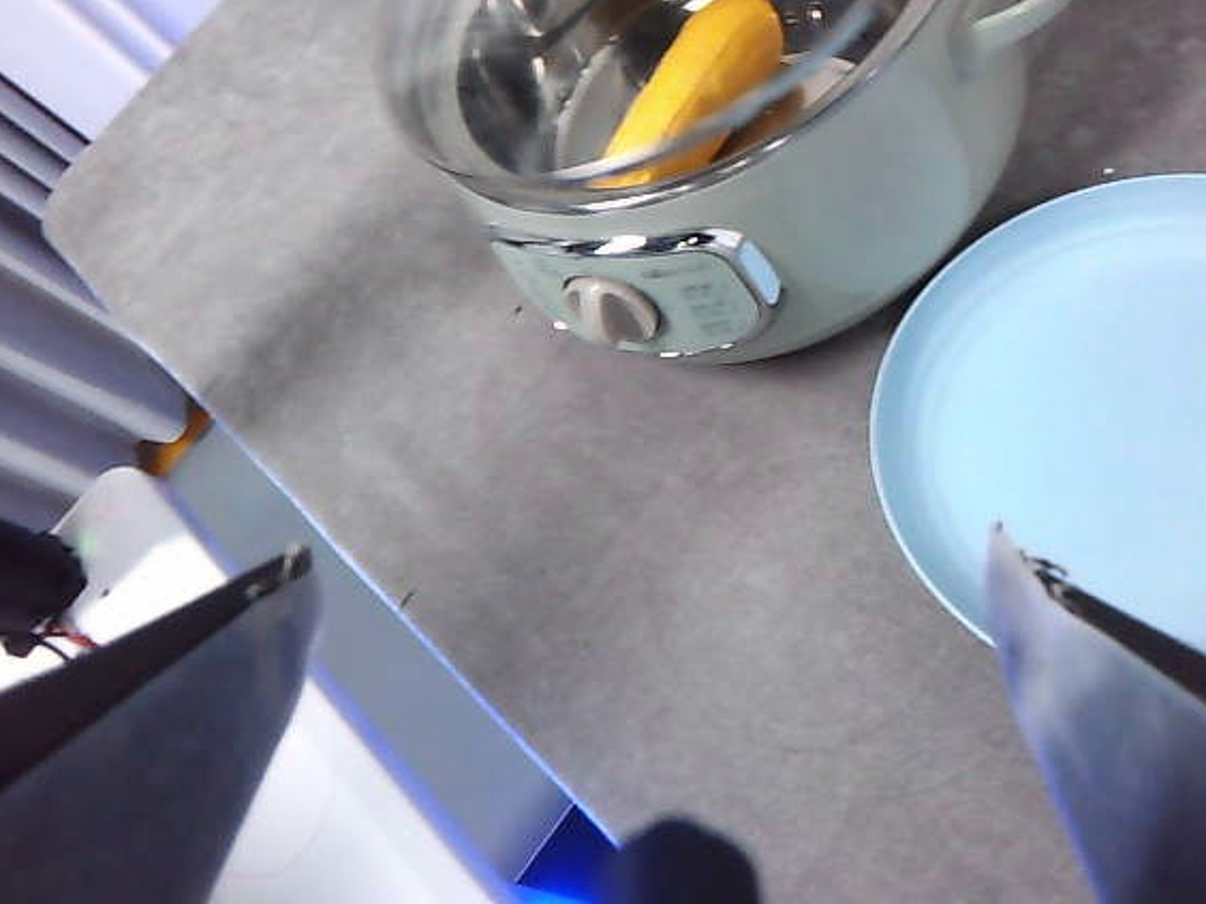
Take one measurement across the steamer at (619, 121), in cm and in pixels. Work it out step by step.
True size ≈ 24.8 cm
Opposite edges: (396, 121), (1018, 121)
Size in pixels = 1018 − 396 = 622 px
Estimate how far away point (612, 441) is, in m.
0.457
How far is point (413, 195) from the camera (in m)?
0.595
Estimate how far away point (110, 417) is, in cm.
159.8
